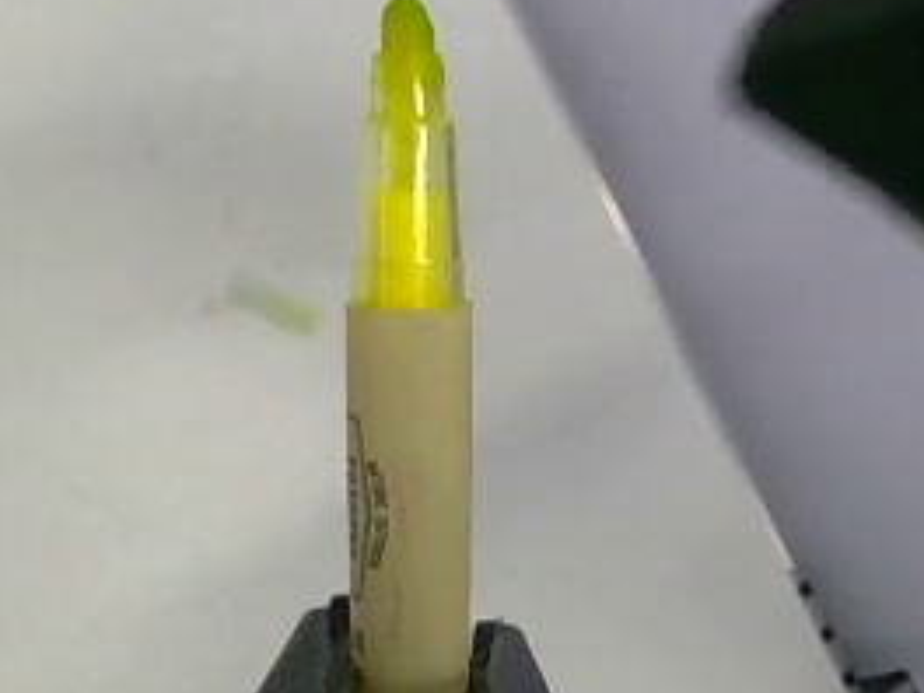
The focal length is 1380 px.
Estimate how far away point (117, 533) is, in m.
0.45
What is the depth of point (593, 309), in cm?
70.4
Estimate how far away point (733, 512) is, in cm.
74.0
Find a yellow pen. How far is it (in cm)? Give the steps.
Position in the image: (407, 316)
Edge pixels: (351, 549), (470, 549)
Size in pixels = 470 − 351 = 119 px
True size ≈ 1.0 cm
Distance from the camera = focal length × true size / size in pixels = 1380 × 1.0 / 119 = 11.6 cm
